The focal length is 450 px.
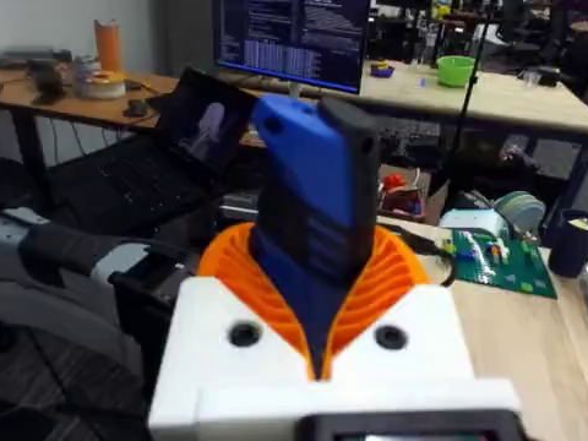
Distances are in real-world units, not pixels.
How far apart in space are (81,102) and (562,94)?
2.507m

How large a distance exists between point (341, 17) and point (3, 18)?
1.815 m

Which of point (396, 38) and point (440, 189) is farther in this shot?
point (396, 38)

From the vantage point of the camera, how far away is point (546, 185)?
86.83 inches

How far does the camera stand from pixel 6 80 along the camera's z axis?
1.952 meters

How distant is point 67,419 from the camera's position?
1425 mm

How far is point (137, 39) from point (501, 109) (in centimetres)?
254.9

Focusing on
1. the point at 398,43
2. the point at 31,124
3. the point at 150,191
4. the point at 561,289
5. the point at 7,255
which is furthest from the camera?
the point at 398,43

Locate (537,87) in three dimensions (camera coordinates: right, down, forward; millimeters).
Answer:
(1459, -799, 2647)

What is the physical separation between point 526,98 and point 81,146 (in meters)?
2.694

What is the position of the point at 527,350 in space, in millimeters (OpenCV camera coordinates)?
(318, 178, 607)

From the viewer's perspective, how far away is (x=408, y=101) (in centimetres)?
220.0

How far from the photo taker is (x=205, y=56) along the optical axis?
3298mm

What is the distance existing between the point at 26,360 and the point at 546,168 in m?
3.575

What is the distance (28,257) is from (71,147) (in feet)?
9.022

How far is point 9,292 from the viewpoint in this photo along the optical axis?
1.424ft

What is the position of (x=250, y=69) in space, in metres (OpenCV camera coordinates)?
(-0.161, -0.564, 1.663)

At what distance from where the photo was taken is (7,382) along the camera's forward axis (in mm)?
1555

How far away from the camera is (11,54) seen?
2.255m

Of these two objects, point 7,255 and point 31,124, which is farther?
point 31,124

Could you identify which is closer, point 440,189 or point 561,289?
point 561,289

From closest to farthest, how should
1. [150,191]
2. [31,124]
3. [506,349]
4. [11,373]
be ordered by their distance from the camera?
[506,349], [150,191], [11,373], [31,124]

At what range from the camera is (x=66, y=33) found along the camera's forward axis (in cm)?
262.7
